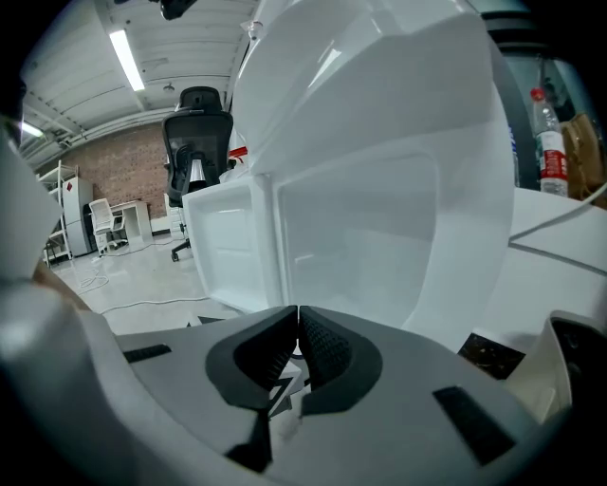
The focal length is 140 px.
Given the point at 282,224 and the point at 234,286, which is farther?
the point at 234,286

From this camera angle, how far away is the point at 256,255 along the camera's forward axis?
0.339 metres

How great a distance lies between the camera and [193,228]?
36.6 centimetres

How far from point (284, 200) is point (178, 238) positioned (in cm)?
232.0

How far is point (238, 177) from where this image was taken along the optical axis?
0.352 m

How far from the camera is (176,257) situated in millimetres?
902

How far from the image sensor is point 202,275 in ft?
1.339

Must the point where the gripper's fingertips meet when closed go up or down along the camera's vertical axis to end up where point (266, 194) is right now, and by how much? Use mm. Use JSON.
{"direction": "up", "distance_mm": 136}

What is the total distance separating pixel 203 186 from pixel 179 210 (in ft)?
5.693

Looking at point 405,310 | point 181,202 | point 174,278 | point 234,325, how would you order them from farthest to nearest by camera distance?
point 181,202, point 174,278, point 405,310, point 234,325

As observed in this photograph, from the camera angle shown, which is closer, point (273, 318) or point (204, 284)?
point (273, 318)

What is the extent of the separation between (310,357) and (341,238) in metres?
0.275

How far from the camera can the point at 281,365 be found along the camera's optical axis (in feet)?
0.265

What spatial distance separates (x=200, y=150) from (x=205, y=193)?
833mm

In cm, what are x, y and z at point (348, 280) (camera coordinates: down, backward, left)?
(10.6, -34.9, -11.9)

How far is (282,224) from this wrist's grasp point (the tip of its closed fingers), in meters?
0.180

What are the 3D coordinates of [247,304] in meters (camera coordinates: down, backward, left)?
(0.188, -0.377, 0.157)

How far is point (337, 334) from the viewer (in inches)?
2.63

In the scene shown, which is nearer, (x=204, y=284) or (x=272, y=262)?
(x=272, y=262)

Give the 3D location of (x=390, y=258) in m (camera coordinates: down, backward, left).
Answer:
(0.038, -0.251, -0.171)

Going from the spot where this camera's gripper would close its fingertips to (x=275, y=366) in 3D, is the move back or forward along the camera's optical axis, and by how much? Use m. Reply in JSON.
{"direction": "back", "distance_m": 0.031}

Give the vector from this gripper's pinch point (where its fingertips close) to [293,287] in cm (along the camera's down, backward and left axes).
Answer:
(5.3, -19.9, 1.1)

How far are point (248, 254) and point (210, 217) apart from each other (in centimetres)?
15.6

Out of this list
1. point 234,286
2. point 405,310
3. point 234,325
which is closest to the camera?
point 234,325

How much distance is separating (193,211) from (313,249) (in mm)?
357

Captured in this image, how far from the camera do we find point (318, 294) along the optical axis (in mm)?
337

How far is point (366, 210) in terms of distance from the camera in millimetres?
274
